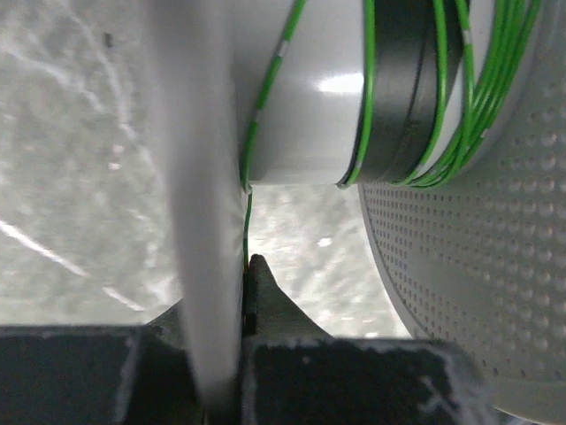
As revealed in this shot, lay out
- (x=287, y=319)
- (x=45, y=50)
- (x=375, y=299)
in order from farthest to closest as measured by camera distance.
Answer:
(x=375, y=299)
(x=45, y=50)
(x=287, y=319)

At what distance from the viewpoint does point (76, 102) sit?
8.04 inches

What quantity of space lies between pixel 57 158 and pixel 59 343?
0.699 ft

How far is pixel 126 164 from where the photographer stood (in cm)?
22.1

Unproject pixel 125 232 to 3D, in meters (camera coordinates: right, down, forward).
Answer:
(-0.099, 0.012, 0.234)

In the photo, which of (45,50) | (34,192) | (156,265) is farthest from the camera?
(156,265)

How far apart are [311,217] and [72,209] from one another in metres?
0.151

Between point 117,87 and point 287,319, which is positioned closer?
point 287,319

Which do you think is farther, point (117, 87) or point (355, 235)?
point (355, 235)

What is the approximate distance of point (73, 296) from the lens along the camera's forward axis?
23.9 centimetres

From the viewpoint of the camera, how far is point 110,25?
197 mm

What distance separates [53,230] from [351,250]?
7.73 inches

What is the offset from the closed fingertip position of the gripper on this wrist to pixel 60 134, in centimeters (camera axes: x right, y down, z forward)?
(-11.1, -6.2, 5.9)

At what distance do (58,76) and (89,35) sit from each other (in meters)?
0.028

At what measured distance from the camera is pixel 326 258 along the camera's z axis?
0.275 m

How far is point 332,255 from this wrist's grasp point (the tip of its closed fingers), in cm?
13.6

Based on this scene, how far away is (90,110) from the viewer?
0.207 m

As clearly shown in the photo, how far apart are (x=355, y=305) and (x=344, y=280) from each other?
0.98 inches

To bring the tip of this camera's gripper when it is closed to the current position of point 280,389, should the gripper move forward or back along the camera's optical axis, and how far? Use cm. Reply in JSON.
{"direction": "back", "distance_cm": 11.7}

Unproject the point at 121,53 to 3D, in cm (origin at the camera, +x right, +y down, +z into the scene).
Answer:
(-8.8, -8.6, 20.2)

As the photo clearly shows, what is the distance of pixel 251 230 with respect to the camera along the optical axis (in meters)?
0.254

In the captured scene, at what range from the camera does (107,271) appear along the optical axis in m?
0.239

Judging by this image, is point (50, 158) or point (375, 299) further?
point (375, 299)

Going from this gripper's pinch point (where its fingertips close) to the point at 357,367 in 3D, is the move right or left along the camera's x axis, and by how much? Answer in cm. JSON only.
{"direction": "right", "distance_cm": 2.1}

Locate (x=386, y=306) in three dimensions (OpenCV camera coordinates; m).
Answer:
(0.081, 0.073, 0.301)

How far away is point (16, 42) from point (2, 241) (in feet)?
0.371

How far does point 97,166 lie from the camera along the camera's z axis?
0.713 feet
